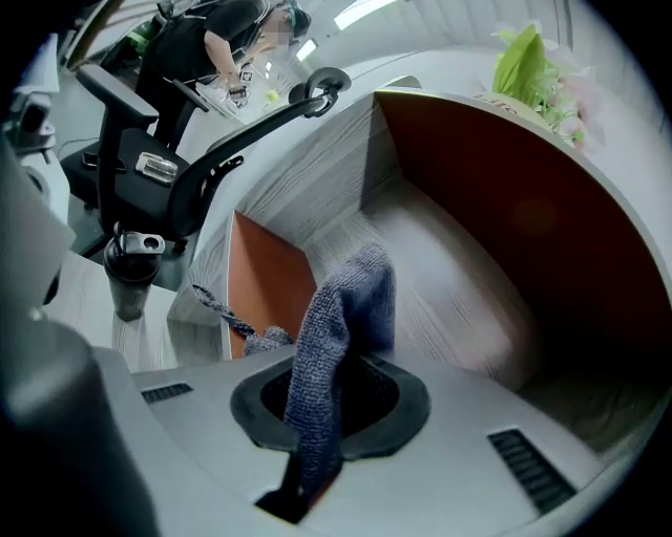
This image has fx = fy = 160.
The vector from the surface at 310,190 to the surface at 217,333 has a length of 40.4 centimetres.
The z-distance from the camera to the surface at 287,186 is 16.8 centimetres.
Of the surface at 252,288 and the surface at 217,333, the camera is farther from the surface at 217,333.
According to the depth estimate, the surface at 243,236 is 15.3 centimetres from the camera.
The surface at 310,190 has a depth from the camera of 18.4 centimetres.
